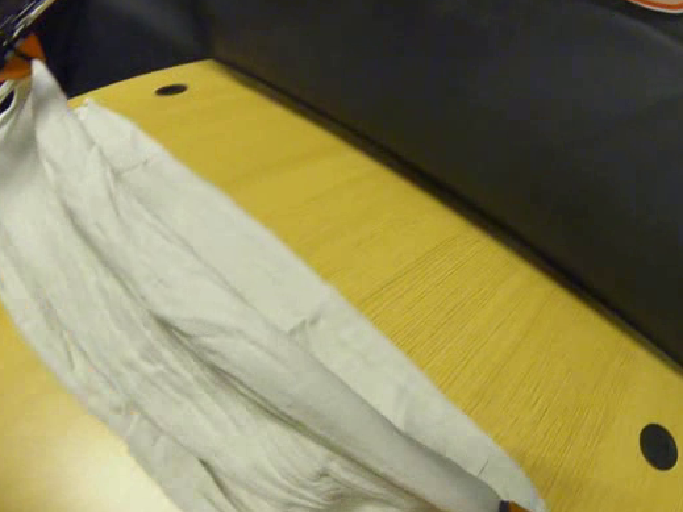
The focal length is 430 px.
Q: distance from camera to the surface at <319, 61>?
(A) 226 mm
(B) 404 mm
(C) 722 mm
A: (B) 404 mm
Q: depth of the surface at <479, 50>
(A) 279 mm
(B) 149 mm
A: (A) 279 mm
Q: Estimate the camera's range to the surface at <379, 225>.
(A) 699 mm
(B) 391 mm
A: (B) 391 mm
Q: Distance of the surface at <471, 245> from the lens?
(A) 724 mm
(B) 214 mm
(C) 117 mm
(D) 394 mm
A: (D) 394 mm
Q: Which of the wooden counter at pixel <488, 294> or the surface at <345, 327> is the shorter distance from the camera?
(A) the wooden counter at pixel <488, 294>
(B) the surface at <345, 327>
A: (B) the surface at <345, 327>
